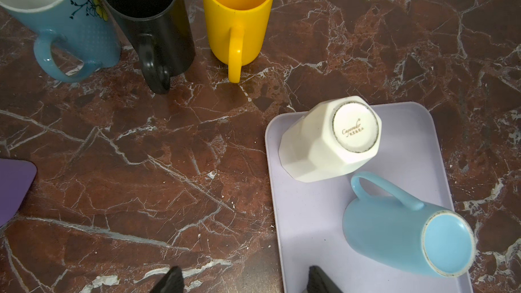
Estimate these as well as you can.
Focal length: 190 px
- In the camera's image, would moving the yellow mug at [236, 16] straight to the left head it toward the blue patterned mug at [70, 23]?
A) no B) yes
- B) yes
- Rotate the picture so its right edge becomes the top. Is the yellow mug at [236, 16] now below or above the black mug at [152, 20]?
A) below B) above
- B) above
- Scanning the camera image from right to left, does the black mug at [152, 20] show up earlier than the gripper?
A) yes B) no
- B) no
